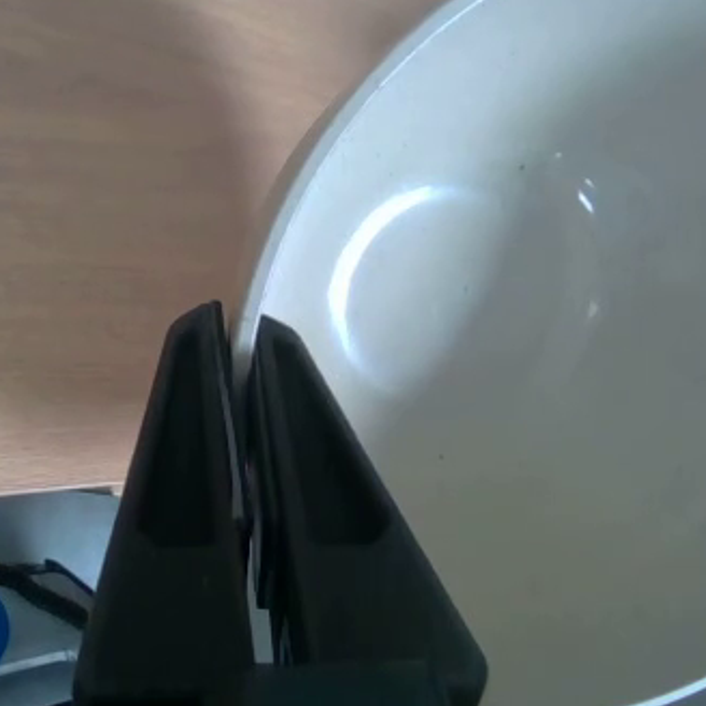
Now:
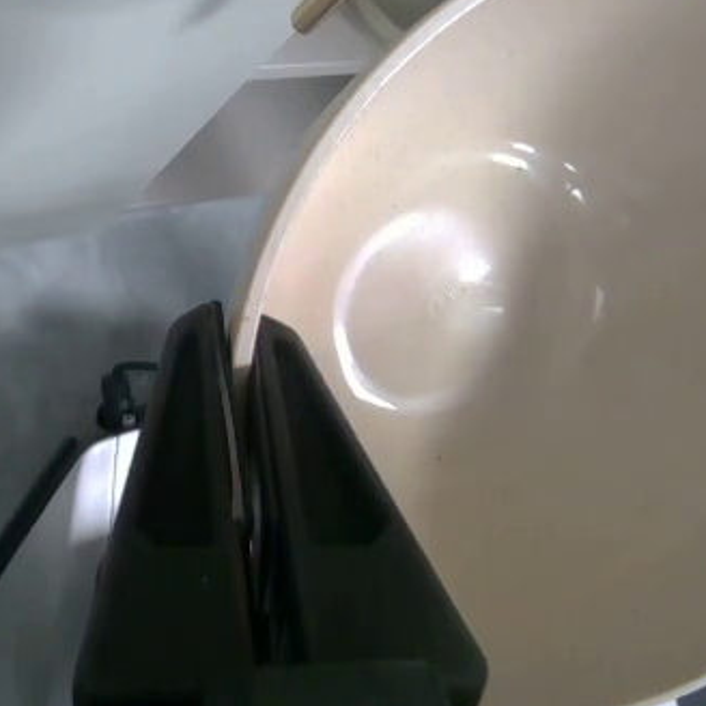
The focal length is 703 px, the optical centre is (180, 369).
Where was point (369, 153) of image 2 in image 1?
moved
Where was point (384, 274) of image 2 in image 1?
moved
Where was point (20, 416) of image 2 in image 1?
out of view
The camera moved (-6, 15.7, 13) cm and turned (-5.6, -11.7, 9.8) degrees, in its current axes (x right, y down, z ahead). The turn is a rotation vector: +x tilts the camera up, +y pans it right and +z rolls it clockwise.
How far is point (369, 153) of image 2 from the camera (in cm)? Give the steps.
Same point in image 1: it moved, so can't triangulate
Depth ~ 13.4 cm
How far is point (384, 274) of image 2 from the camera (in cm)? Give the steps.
Same point in image 1: it moved, so can't triangulate
Depth ~ 15.7 cm
